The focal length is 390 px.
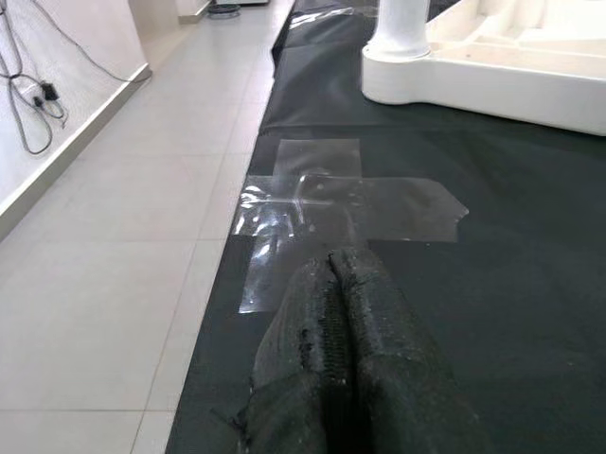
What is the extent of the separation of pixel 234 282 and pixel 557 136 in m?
0.260

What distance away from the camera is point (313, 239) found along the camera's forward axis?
21.8 cm

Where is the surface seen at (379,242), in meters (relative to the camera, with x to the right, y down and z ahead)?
(0.039, 0.007, 0.215)

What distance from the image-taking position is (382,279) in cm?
7.7

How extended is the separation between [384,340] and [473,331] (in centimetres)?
12.9

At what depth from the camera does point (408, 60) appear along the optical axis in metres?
0.313

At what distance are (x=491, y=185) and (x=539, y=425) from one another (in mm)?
151

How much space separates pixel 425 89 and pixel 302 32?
23.0 centimetres

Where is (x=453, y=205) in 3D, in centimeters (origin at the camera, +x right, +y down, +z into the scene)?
(8.8, -1.5, 23.7)

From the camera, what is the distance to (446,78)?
0.315 m

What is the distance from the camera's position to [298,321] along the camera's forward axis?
2.75 inches

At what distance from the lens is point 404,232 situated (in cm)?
22.0

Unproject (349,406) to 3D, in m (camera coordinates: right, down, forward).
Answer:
(0.007, 0.028, 0.061)

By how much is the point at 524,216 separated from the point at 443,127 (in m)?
0.109

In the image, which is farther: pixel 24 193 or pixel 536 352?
pixel 24 193

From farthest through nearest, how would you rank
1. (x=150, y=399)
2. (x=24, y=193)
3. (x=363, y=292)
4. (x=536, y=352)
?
(x=24, y=193), (x=150, y=399), (x=536, y=352), (x=363, y=292)

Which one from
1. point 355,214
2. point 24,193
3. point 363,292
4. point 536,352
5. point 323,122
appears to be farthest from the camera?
point 24,193

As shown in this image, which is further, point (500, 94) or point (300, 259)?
point (500, 94)

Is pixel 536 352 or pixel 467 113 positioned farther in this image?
pixel 467 113

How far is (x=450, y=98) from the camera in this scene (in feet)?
1.057

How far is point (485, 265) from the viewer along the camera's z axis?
0.662ft

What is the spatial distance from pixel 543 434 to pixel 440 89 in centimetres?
26.4

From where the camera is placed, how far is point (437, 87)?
321 millimetres
